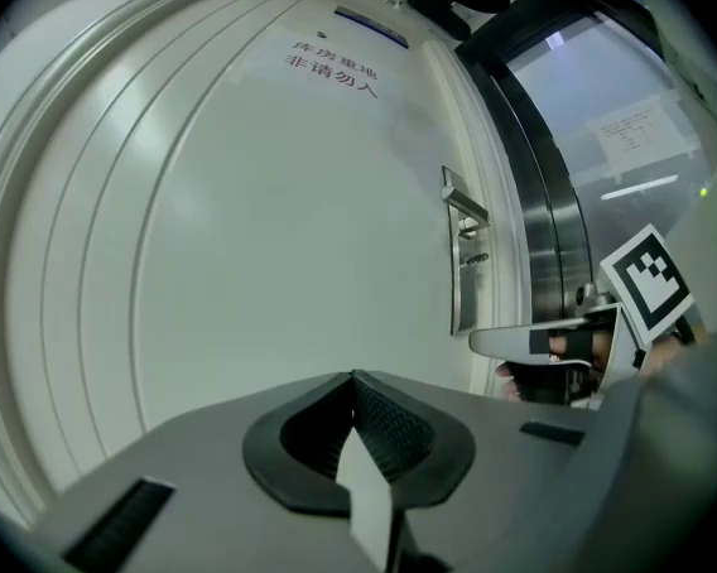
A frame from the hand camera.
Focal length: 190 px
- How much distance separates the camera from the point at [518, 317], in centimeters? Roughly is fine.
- 34 centimeters
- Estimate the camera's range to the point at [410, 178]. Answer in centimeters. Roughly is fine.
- 28 centimeters
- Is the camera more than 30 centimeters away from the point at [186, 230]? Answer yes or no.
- no
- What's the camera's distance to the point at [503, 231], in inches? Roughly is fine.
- 14 inches
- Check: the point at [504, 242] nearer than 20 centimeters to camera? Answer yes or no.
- no
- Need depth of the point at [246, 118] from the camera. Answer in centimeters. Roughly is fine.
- 17 centimeters
